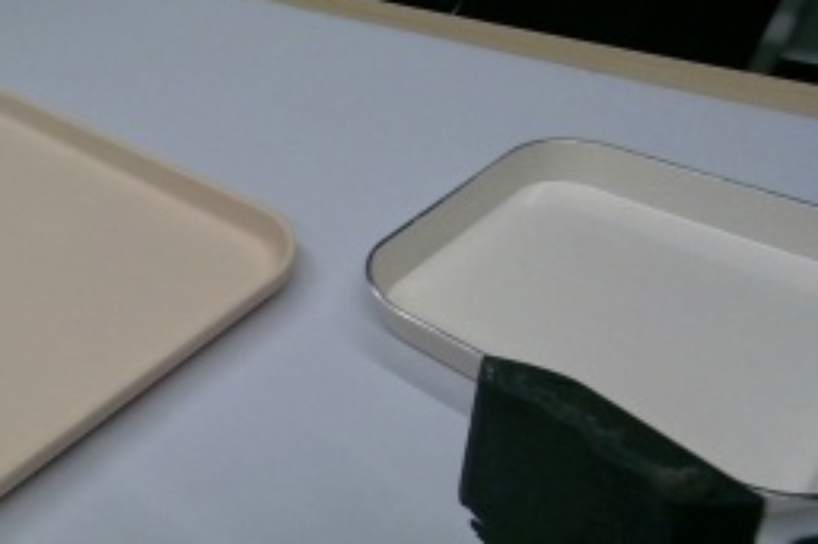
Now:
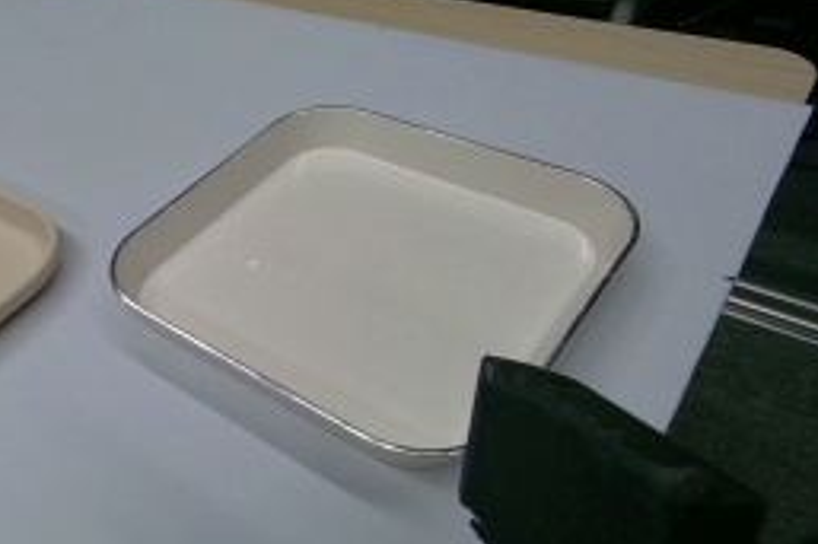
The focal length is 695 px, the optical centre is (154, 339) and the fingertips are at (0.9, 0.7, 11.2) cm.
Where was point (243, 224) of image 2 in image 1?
[484, 245]
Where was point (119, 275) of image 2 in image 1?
[373, 273]
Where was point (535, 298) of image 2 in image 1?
out of view
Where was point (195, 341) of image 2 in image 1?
[459, 345]
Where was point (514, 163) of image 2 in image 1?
[777, 203]
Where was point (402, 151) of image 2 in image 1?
[650, 189]
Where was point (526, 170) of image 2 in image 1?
[795, 211]
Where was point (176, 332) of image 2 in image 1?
[439, 335]
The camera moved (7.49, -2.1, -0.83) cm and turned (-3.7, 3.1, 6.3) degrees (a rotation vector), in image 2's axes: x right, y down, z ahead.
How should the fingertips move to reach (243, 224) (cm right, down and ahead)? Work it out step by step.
Match in image 1: (484, 245)
Lens distortion: small
Corrected for the turn = (484, 245) rotated by (3.7, -3.1, -6.3) degrees = (428, 168)
Parallax in x = 428 − 243 = 185 px
Pixels from centre = 428 − 154 = 274 px
Depth = (focal length × move right − pixels from centre × move ahead) / parallax = (695 × 7.49 − 274 × (-0.83)) / 185 = (5205.55 − (-227.42)) / 185 = 5432.97 / 185 = 29.4 cm
Right of the camera = (x − centre x) × depth / focal length = (243 − 154) × 29.4 / 695 = 3.8 cm
Down from the camera = (y − centre y) × depth / focal length = (224 − 339) × 29.4 / 695 = -4.9 cm
Offset = (right, down, depth) − fingertips = (3.8, -4.9, 29.4) − (0.9, 0.7, 11.2) = (2.9, -5.6, 18.2) cm
Is that point where the fingertips would close? no
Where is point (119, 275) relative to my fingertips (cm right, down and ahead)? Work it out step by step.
Match in image 1: (373, 273)
Lens distortion: small
Corrected for the turn = (373, 273) rotated by (3.7, -3.1, -6.3) degrees = (323, 207)
Parallax in x = 323 − 119 = 204 px
Pixels from centre = 323 − 154 = 169 px
Depth = (focal length × move right − pixels from centre × move ahead) / parallax = (695 × 7.49 − 169 × (-0.83)) / 204 = (5205.55 − (-140.27)) / 204 = 5345.82 / 204 = 26.2 cm
Right of the camera = (x − centre x) × depth / focal length = (119 − 154) × 26.2 / 695 = -1.3 cm
Down from the camera = (y − centre y) × depth / focal length = (275 − 339) × 26.2 / 695 = -2.4 cm
Offset = (right, down, depth) − fingertips = (-1.3, -2.4, 26.2) − (0.9, 0.7, 11.2) = (-2.2, -3.1, 15.0) cm
Is that point where the fingertips would close? no
